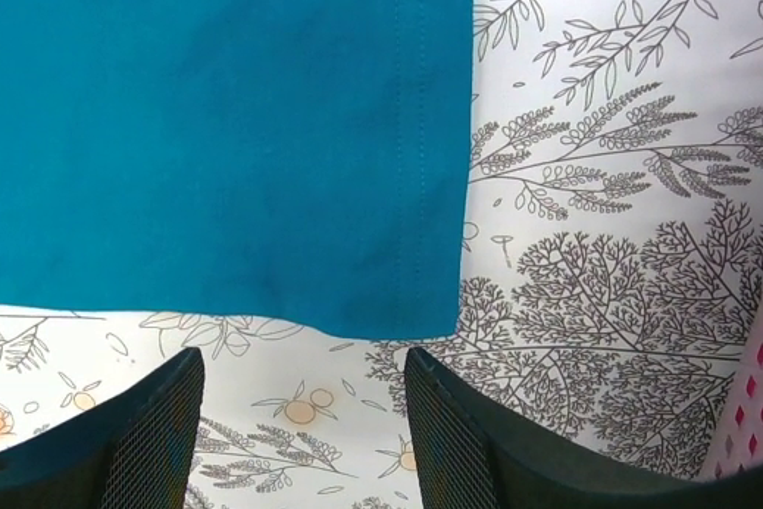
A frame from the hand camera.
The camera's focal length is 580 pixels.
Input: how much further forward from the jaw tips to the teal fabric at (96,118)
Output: 8.0 cm
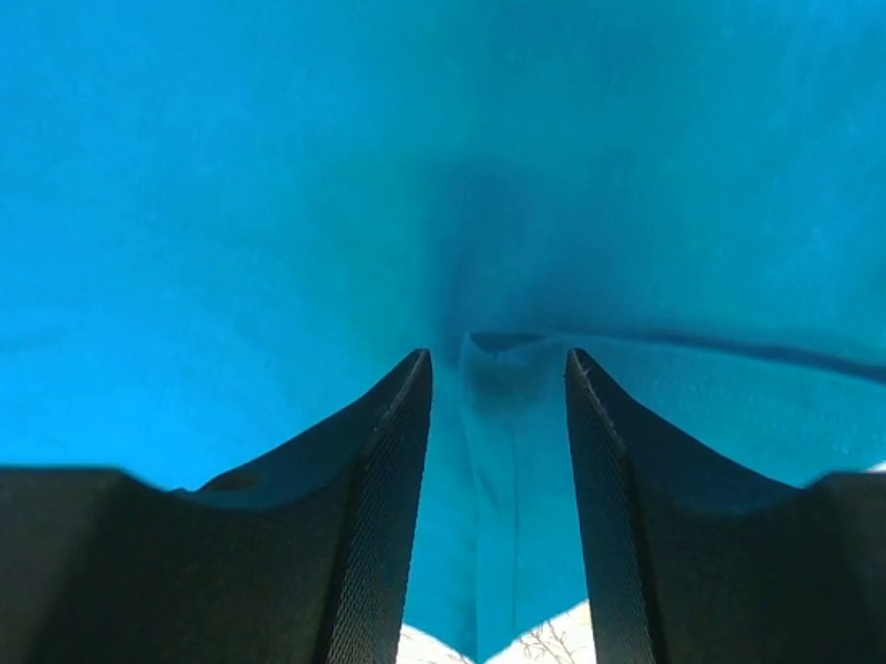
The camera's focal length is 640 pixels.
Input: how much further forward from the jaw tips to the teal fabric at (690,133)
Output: 3.4 cm
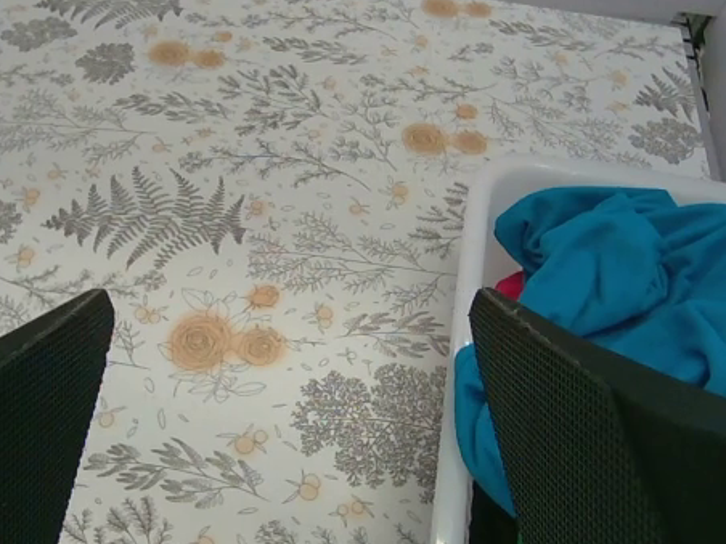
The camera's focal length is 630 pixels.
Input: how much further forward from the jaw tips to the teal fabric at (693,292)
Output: 9.1 cm
